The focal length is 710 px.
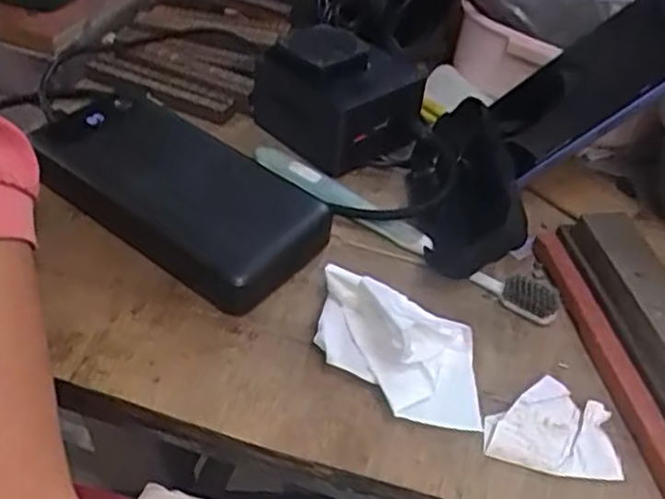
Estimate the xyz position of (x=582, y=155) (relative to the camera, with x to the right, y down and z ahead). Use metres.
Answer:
(0.157, -0.059, 0.447)

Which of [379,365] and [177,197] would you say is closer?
[379,365]

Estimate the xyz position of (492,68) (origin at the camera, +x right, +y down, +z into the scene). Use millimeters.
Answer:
(103, -117, 458)

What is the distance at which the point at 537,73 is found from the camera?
0.420m

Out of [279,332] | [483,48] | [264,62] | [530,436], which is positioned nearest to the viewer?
[530,436]

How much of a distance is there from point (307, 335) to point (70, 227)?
132 mm

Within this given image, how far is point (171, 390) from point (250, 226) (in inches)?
3.35

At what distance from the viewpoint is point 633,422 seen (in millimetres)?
301

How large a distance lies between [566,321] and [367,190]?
13.0 cm

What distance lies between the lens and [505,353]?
32.9 centimetres

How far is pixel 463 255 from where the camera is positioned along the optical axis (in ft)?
1.129

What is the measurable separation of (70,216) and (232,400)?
13.7 cm

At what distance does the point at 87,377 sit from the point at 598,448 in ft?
0.689

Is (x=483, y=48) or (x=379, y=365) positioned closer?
(x=379, y=365)

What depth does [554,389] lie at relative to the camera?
30.3cm

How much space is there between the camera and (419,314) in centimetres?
31.0

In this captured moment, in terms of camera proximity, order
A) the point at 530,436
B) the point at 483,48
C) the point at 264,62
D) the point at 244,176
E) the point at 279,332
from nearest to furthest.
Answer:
the point at 530,436, the point at 279,332, the point at 244,176, the point at 264,62, the point at 483,48

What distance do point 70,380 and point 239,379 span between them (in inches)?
2.70

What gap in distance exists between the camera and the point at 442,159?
393 millimetres

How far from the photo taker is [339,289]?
1.062 feet

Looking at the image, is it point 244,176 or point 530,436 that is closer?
point 530,436

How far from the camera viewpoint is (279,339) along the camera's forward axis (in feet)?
1.047

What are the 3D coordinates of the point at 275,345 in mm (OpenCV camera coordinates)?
(-25, 43, 317)
